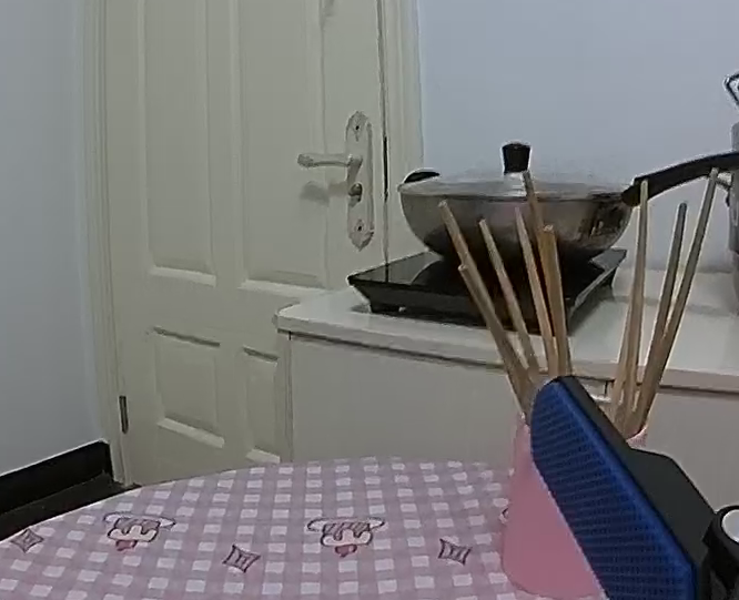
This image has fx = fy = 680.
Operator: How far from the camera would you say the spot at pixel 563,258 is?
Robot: roughly 0.81 meters
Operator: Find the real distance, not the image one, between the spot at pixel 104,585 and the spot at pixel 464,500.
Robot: roughly 0.27 meters
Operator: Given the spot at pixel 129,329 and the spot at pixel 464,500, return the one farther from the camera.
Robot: the spot at pixel 129,329
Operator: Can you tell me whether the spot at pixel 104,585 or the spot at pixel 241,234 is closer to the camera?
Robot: the spot at pixel 104,585
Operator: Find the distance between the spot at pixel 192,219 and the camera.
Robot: roughly 1.54 meters
